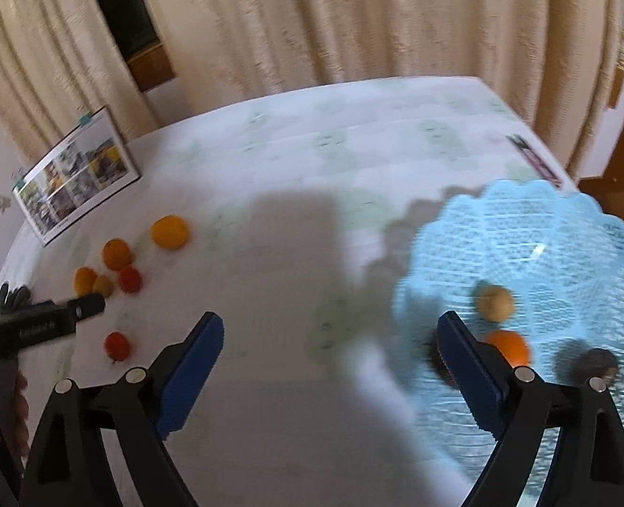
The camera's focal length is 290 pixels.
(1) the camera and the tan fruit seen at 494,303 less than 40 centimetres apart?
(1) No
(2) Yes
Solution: 2
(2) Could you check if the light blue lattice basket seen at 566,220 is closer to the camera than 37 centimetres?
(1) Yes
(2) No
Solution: 1
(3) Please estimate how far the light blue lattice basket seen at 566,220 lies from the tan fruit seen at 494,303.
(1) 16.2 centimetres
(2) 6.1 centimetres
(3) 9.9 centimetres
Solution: 3
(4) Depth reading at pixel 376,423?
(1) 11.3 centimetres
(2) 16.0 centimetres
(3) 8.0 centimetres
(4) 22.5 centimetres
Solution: 2
